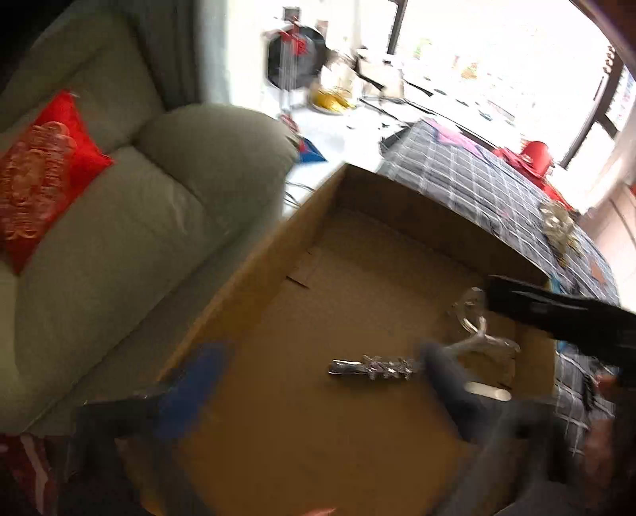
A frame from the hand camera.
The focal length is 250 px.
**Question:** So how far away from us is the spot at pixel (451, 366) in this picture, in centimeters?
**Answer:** 8.1 centimeters.

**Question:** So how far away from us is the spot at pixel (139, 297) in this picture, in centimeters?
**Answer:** 29.7 centimeters.

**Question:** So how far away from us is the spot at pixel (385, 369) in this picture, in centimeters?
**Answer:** 15.2 centimeters.

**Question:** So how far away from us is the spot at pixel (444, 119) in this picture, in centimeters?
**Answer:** 146.7 centimeters.

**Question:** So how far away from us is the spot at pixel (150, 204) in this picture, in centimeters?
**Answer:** 31.6 centimeters.

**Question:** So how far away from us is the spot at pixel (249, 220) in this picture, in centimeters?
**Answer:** 42.0 centimeters.

